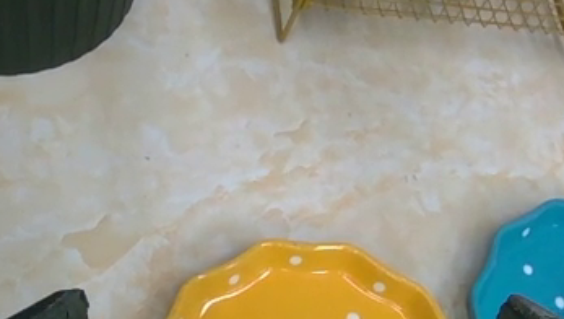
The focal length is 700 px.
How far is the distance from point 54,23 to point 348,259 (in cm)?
21.3

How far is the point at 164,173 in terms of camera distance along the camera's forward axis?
1.403ft

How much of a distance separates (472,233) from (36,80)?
296mm

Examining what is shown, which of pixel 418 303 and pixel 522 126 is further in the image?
pixel 522 126

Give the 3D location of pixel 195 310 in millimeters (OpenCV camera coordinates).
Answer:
(-47, 82, 379)

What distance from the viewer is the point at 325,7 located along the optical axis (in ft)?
1.726

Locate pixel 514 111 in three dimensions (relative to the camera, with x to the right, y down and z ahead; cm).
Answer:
(17.4, -3.5, 53.1)

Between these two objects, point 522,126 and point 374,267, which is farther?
point 522,126

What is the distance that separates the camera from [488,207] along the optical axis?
48.3 cm

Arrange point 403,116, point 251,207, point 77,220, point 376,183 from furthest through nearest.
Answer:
point 403,116, point 376,183, point 251,207, point 77,220

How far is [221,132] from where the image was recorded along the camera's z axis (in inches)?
17.82

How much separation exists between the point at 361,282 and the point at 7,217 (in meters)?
0.206

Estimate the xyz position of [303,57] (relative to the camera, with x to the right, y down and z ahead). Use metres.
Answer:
(0.015, -0.070, 0.499)

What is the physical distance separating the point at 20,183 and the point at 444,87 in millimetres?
303

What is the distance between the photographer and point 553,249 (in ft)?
1.537

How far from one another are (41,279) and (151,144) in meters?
0.107

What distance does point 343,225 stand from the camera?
0.445 meters

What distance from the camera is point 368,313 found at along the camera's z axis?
40.9 centimetres

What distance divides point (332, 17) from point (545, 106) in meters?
0.178

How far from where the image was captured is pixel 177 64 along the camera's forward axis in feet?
1.537

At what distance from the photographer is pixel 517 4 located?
585mm

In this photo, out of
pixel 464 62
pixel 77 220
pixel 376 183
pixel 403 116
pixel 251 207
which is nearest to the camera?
pixel 77 220

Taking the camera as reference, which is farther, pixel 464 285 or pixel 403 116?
pixel 403 116
